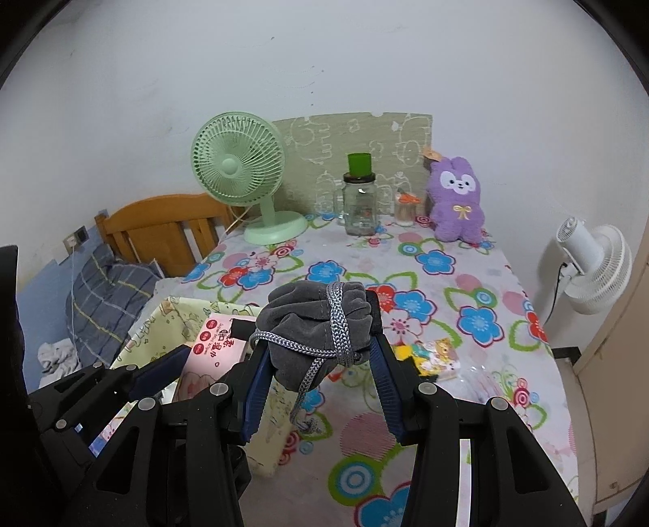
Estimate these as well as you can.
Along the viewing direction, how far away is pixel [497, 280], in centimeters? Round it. 39
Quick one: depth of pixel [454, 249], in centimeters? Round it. 49
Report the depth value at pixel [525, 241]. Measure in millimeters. 592
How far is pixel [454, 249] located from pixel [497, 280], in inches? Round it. 5
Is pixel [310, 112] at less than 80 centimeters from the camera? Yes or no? Yes.
